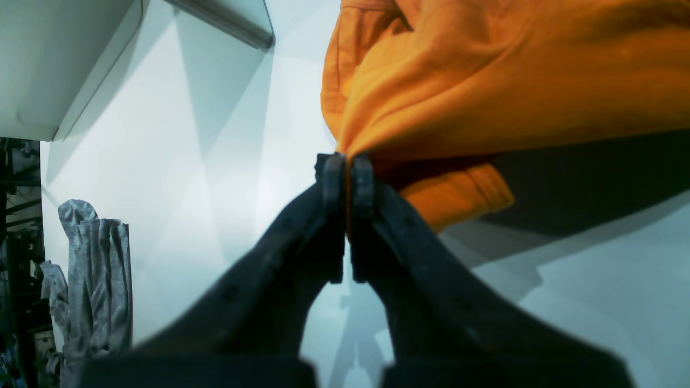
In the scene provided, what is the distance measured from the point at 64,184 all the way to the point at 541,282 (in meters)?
1.003

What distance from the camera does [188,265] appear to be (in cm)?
36.6

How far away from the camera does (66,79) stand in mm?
616

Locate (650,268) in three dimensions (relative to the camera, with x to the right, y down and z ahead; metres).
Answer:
(0.156, 0.037, 0.150)

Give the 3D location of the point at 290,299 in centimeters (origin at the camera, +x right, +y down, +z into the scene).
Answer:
(-1.6, 2.8, 7.9)

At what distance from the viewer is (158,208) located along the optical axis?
1.347 ft

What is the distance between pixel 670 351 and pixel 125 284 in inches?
23.35

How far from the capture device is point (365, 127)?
0.402 feet

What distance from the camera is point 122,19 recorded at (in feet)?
1.663

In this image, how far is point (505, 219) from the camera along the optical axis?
0.187 m

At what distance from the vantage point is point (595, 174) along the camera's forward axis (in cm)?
16.3

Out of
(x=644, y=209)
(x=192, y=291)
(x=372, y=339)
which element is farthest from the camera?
(x=192, y=291)

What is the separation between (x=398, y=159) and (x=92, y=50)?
0.729 metres

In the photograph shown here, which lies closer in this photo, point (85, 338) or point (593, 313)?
point (593, 313)

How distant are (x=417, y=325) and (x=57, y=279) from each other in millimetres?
1028

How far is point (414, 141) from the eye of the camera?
0.116 m

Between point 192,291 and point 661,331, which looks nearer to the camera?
point 661,331

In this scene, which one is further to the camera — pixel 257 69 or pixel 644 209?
pixel 257 69

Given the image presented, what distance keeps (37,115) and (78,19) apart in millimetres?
392

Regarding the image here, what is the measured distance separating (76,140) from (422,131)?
0.857 metres

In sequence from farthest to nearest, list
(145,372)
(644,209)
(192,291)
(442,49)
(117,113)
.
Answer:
(117,113) > (192,291) > (644,209) > (442,49) > (145,372)

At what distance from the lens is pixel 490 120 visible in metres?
0.113

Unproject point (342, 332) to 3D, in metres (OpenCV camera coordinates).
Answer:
(-0.007, 0.113, 0.245)
